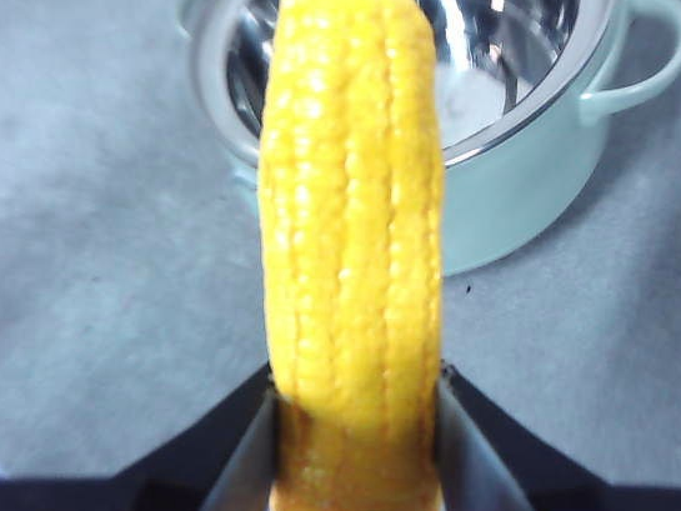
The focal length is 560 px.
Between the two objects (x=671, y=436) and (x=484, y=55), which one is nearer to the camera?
(x=671, y=436)

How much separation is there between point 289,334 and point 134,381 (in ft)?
1.152

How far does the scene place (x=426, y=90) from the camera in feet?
0.344

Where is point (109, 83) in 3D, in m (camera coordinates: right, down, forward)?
(-0.227, -0.170, 0.572)

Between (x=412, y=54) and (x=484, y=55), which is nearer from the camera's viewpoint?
(x=412, y=54)

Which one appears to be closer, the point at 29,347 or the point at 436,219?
the point at 436,219

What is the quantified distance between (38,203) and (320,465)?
1.668 ft

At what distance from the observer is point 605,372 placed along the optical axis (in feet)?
1.049

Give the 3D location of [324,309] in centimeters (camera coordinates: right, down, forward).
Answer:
(-0.3, 1.0, 10.5)

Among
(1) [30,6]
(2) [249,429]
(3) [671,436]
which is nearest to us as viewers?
(2) [249,429]

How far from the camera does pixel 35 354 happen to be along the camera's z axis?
1.505 ft

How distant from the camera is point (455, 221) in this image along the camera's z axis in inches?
11.42

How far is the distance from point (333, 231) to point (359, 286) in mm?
11

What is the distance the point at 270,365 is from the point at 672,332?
0.925 ft

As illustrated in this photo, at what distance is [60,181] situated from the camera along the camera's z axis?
53.4 cm

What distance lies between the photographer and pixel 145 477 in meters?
0.079

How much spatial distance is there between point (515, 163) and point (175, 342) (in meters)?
0.279

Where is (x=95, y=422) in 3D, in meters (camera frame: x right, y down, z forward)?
(-0.177, 0.121, 0.415)

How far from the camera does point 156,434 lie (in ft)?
1.299

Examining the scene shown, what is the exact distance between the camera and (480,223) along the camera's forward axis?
0.976ft

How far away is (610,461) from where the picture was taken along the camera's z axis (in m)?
0.301

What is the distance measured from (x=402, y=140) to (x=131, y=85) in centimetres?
52.5

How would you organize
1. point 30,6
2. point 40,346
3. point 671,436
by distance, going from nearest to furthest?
point 671,436 < point 40,346 < point 30,6
